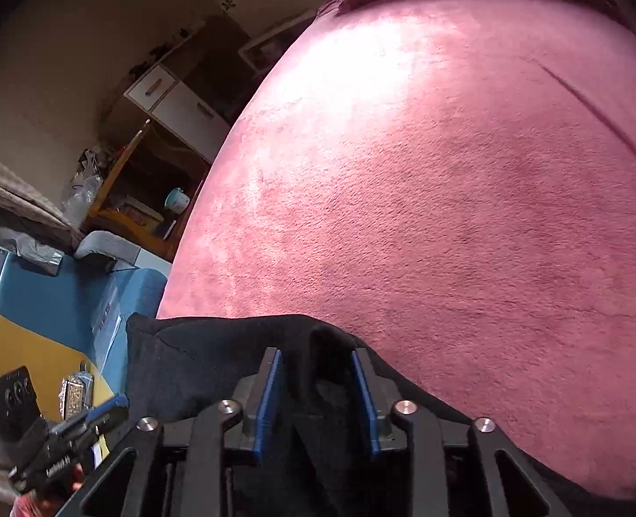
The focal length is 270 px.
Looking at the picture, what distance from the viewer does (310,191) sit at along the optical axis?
0.813ft

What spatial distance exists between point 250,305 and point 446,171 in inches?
7.72

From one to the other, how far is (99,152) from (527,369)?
1.76 m

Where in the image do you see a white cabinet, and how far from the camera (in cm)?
(176,101), 106.8 cm

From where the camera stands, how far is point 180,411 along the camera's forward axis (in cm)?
18.2

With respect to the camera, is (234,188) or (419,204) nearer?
(419,204)

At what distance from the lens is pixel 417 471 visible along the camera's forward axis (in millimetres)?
46

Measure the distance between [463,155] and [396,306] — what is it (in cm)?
13.3

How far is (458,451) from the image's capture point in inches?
2.31

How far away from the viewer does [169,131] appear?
1066mm

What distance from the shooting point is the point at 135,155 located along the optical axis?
1.04 m

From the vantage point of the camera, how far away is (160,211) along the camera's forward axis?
47.85 inches

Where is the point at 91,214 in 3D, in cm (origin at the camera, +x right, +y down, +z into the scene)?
(-85.7, -19.2, 74.8)

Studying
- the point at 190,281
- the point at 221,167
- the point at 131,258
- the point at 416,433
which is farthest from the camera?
the point at 131,258

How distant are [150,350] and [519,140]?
0.41 metres

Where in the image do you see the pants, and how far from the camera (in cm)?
(329, 354), 13.9 cm

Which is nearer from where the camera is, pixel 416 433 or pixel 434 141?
pixel 416 433

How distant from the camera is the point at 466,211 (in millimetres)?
165

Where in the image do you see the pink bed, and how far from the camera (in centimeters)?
(447,197), 17.6 centimeters

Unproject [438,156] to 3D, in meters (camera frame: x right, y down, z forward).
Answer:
(0.098, -0.085, 0.194)
